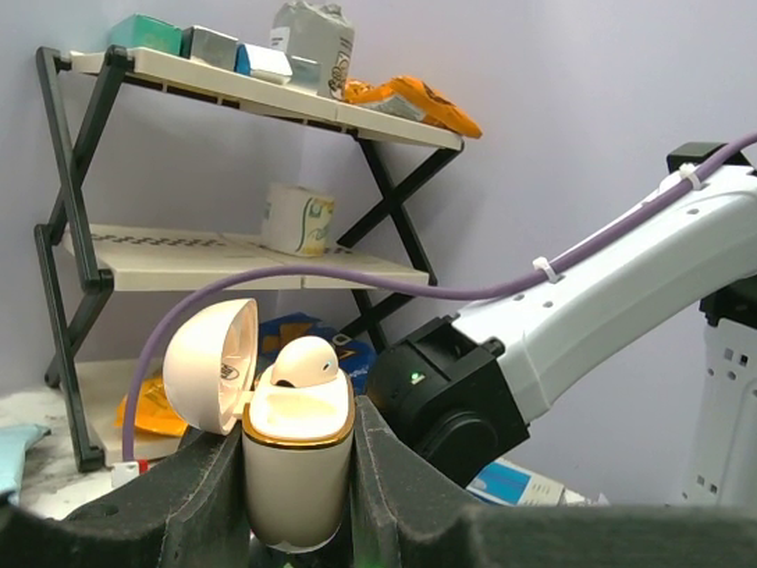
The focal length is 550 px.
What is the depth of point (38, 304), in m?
0.730
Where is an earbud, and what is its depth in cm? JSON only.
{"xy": [305, 362], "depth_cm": 12.6}
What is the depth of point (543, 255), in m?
0.788
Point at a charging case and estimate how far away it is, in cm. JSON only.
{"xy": [297, 428], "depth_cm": 10.5}
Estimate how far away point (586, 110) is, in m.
0.727
